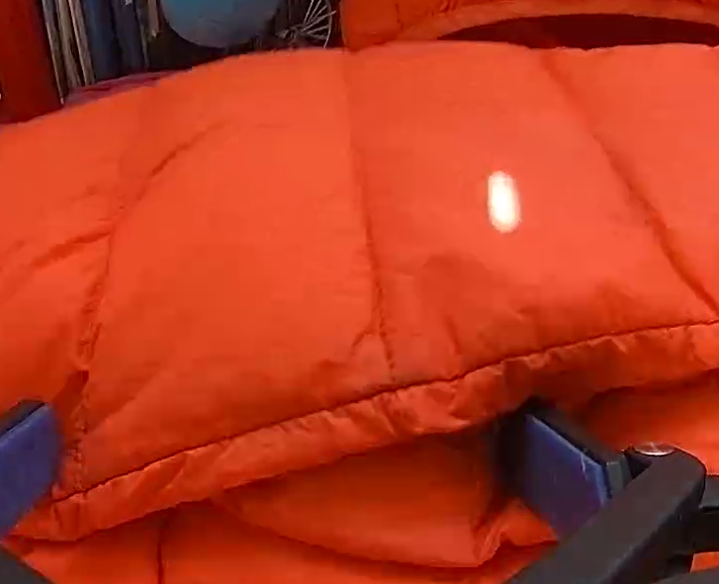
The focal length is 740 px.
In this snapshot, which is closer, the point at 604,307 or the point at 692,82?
the point at 604,307

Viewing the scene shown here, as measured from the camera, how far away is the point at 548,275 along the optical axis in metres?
0.138

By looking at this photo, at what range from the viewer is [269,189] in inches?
6.23

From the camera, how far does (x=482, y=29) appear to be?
27.7cm

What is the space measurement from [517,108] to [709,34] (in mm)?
163

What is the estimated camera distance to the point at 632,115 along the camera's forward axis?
179 mm

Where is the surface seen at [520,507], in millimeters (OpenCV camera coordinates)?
(31, 40, 132)

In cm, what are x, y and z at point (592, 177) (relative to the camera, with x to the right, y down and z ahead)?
(5.3, -2.5, 16.0)

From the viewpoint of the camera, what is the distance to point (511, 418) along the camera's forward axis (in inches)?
5.45

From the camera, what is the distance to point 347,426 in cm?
12.8

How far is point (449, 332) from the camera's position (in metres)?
0.134

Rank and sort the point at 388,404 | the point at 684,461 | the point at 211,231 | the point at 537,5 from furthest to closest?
1. the point at 537,5
2. the point at 211,231
3. the point at 388,404
4. the point at 684,461

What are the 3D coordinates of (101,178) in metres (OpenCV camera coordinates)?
(-0.063, -0.027, 0.171)

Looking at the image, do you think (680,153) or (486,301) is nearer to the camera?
(486,301)

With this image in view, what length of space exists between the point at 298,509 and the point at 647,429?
0.237 feet

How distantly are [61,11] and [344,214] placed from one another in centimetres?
29.3

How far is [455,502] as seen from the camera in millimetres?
134

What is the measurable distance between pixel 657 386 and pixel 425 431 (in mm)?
53

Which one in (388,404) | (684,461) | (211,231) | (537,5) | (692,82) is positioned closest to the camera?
(684,461)

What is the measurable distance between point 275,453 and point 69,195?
8.6cm

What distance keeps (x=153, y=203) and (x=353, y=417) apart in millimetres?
68

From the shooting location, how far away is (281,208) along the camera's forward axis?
0.154 meters

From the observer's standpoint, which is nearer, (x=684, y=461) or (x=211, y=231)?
(x=684, y=461)
